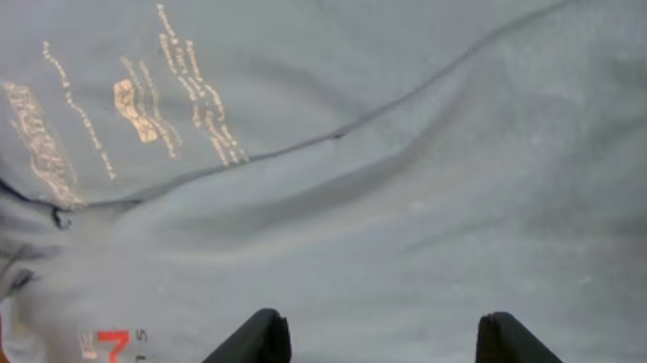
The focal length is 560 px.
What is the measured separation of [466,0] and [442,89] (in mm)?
34

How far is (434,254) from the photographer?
23.3 cm

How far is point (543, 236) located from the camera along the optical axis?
197 millimetres

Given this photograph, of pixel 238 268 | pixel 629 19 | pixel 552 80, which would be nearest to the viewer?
pixel 629 19

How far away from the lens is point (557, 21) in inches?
6.47

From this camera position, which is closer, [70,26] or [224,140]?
[224,140]

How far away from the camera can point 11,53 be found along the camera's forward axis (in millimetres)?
404

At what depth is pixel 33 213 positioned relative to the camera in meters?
0.478

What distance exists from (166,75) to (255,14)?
8.0cm

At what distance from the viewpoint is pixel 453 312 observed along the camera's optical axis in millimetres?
239

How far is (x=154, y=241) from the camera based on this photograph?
0.374 m

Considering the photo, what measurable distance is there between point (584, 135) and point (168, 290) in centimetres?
29.8

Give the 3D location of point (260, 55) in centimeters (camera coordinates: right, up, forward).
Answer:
(-2.8, 5.7, 25.2)

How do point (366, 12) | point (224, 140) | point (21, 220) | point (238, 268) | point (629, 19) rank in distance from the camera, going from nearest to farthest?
point (629, 19) < point (366, 12) < point (224, 140) < point (238, 268) < point (21, 220)

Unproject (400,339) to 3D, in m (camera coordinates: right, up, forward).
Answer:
(0.037, -0.075, 0.267)

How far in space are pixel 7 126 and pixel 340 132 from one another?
0.331m

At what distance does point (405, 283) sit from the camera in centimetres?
25.0

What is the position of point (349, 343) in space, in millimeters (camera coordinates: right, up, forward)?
(14, -83, 292)

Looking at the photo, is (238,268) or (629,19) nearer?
(629,19)

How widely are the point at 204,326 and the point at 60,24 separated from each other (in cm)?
20.9

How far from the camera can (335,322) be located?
29.1cm

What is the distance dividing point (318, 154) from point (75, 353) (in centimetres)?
40.2

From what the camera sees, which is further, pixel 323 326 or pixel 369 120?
pixel 323 326
